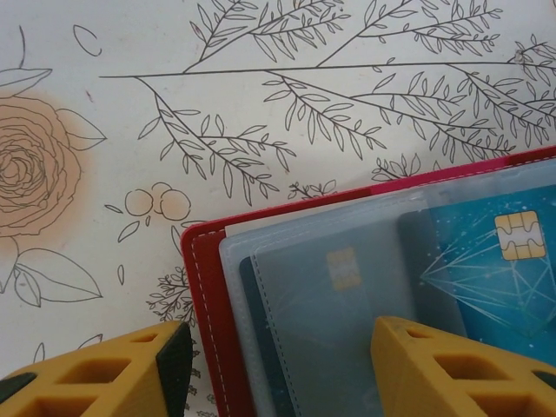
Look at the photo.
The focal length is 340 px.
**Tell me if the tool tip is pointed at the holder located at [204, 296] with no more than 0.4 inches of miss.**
no

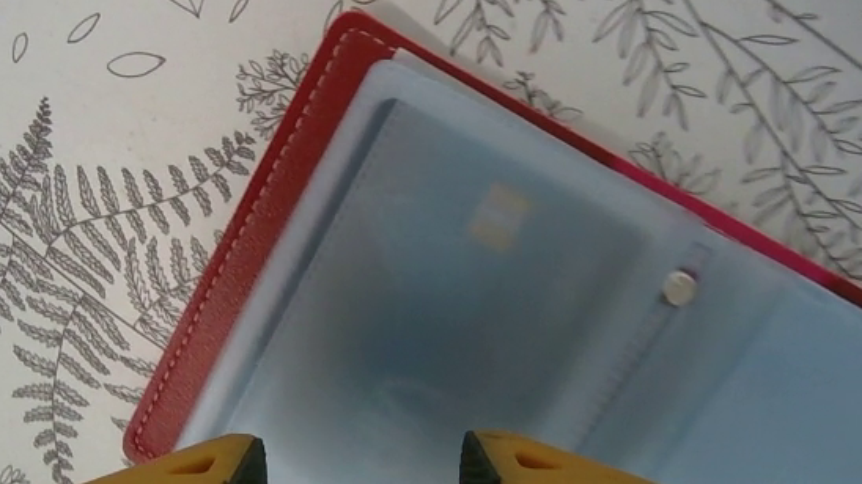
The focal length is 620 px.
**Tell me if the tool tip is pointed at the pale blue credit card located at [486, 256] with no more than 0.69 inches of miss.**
no

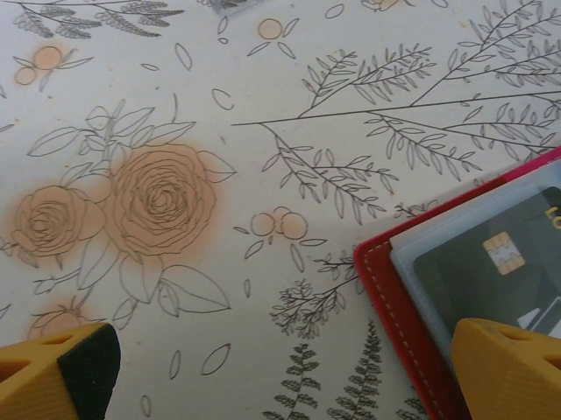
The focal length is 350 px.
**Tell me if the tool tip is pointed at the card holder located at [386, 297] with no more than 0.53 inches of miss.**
no

